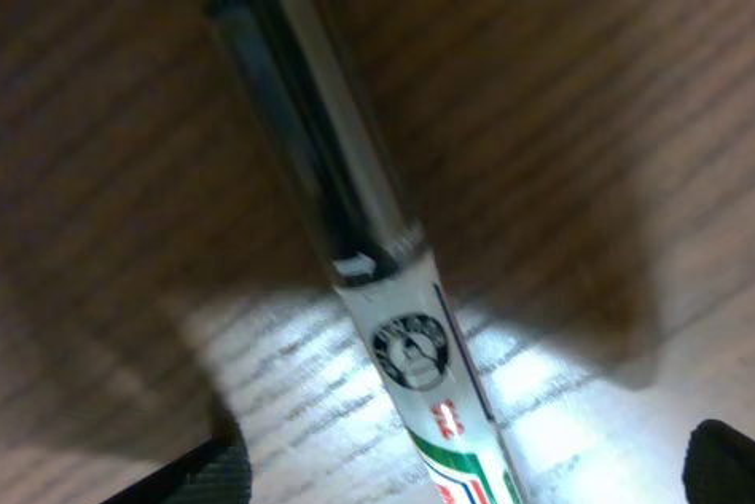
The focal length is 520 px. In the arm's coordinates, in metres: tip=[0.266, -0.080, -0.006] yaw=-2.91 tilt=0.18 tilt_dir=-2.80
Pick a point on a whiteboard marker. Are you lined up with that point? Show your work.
Whiteboard marker: at (271, 32)
Spot straight below the gripper: (448, 474)
Offset right in the image ~ -0.021 m
Offset up in the image ~ 0.073 m
Image right, in the arm's axes = (cos(yaw), sin(yaw)) = (cos(-2.91), sin(-2.91)) = (-0.973, -0.230)
Image up, in the arm's axes = (-sin(yaw), cos(yaw)) = (0.230, -0.973)
Move = offset right * image right + offset up * image up = -0.021 * (-0.973, -0.230) + 0.073 * (0.230, -0.973) = (0.037, -0.066) m
Goal = tip + move = (0.266, -0.080) + (0.037, -0.066) = (0.303, -0.146) m
Length of the move = sqrt(0.037**2 + (-0.066)**2) = 0.076 m
Lined up (within 0.02 m)? 0.076 >= 0.02, so no
